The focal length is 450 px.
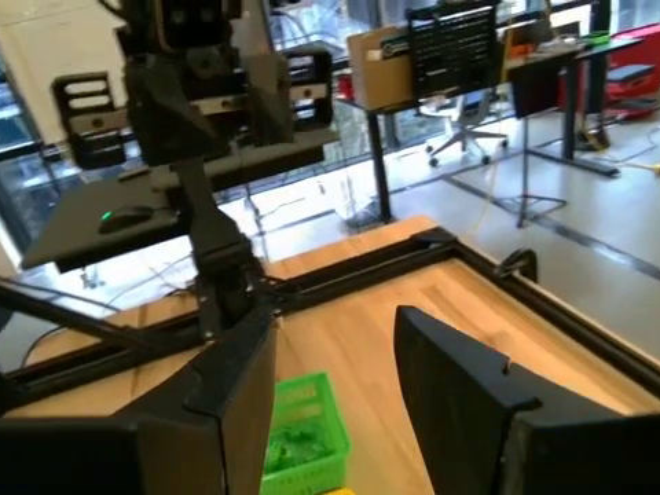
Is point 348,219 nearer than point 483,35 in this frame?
No

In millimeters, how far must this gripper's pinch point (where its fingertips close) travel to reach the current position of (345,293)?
609

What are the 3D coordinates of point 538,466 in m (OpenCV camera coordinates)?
(0.025, 0.026, 0.054)

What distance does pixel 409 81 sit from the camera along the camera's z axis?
226.3cm

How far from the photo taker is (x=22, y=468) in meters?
0.035

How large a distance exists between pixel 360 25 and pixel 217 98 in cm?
356.5

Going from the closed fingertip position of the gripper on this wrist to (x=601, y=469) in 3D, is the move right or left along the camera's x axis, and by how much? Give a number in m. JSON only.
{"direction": "right", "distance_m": 0.023}

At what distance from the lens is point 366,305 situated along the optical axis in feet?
2.219

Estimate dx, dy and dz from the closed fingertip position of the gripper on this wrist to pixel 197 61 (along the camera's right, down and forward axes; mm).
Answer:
(-89, -138, 171)

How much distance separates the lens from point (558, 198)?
2.803 metres

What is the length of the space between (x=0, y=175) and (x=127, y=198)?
268.1 cm

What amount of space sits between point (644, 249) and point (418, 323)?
2560 millimetres

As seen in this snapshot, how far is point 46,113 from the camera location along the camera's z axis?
266.2cm

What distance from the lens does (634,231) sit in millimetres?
2339

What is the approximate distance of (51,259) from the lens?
926mm

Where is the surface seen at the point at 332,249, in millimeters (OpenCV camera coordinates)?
(2, 4, 853)

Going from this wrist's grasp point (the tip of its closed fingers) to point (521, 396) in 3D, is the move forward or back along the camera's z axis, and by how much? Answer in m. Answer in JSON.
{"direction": "back", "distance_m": 0.045}

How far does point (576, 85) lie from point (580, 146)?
610 mm

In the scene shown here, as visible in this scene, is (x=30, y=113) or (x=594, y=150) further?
(x=594, y=150)

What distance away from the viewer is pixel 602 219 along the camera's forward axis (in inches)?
98.44

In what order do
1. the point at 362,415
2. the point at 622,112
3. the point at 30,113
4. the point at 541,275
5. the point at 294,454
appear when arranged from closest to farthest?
the point at 294,454, the point at 362,415, the point at 541,275, the point at 30,113, the point at 622,112

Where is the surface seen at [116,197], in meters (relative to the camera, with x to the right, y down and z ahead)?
(-0.596, -0.140, 1.199)

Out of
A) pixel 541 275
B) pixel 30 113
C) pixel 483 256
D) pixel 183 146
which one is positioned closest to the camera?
pixel 183 146

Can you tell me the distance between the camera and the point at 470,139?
369.7cm

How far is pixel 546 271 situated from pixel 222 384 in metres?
2.352

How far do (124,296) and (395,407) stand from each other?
242.6 centimetres

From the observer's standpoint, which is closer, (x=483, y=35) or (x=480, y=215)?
(x=483, y=35)
